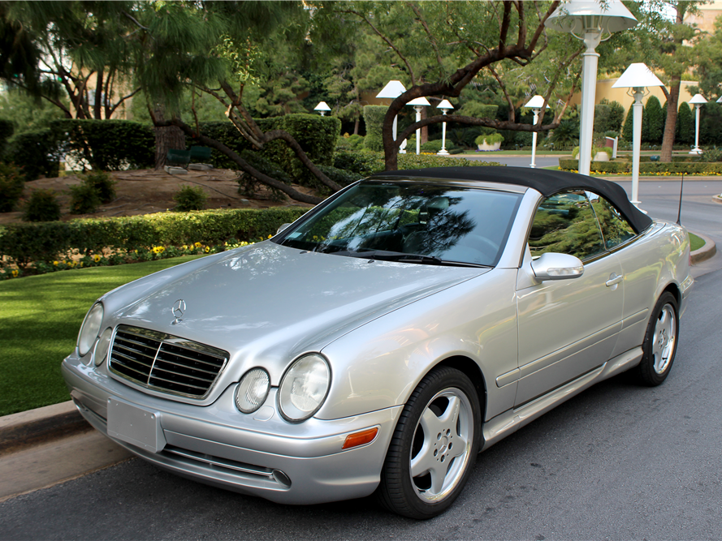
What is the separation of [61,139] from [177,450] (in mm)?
16290

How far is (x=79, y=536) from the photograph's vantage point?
296 cm

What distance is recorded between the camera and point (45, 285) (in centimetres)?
761

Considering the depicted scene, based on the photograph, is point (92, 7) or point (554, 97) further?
point (554, 97)

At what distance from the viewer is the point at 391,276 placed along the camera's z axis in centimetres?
346

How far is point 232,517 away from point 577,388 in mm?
2188

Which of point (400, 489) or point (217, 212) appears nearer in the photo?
point (400, 489)

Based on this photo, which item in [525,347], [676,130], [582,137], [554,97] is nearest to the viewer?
[525,347]

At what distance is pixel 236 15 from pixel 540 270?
6.53 meters

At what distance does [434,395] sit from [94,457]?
205 cm

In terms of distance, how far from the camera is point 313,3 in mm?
10340

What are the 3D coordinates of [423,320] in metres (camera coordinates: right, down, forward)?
(0.28, 0.23, 2.99)

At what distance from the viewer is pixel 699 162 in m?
31.9

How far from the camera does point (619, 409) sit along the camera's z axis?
455 cm

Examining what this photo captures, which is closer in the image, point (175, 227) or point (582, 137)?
point (582, 137)

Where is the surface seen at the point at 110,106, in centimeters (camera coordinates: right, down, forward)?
(-851, -559, 2293)

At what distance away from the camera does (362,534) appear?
9.72 ft

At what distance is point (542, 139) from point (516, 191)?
5368 centimetres

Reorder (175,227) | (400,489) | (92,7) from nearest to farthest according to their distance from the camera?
(400,489)
(92,7)
(175,227)

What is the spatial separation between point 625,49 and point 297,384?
1050 centimetres

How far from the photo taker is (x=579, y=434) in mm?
4111

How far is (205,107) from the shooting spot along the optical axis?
24.9 m

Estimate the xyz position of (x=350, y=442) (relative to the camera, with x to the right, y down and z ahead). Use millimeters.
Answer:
(-42, 689, 2672)
